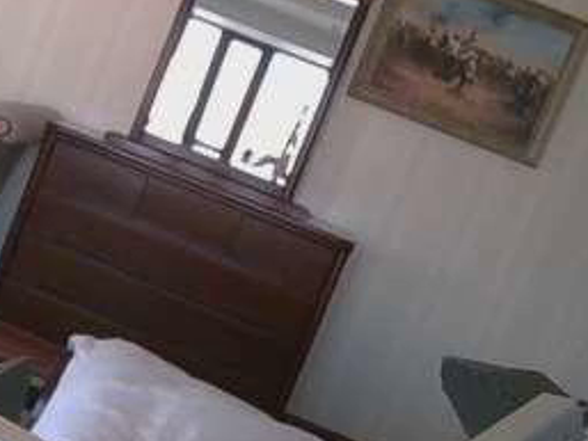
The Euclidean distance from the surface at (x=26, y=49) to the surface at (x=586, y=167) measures 2.3 m.
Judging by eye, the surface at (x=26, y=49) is 3.6 m from the camera.
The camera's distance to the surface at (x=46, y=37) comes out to 3.6 m.
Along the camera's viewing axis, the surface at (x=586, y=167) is 3.7 m out.
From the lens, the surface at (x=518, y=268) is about 3.8 m away.
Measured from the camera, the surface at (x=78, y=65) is 3.6 m away.
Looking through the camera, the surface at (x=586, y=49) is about 3.7 m away.
